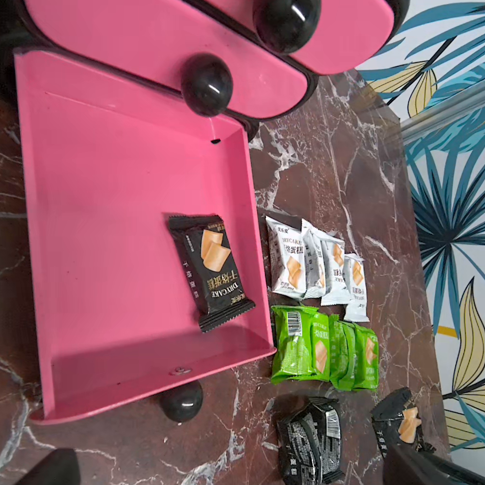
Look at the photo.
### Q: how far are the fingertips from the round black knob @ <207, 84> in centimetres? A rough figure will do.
~17 cm

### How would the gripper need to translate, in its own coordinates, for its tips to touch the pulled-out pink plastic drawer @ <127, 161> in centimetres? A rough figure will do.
left by 8 cm, up by 5 cm and forward by 18 cm

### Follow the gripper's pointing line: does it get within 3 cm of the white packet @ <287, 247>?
no

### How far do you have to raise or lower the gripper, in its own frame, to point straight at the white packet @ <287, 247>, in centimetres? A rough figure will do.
down by 4 cm

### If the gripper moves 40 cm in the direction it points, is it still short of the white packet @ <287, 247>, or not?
no

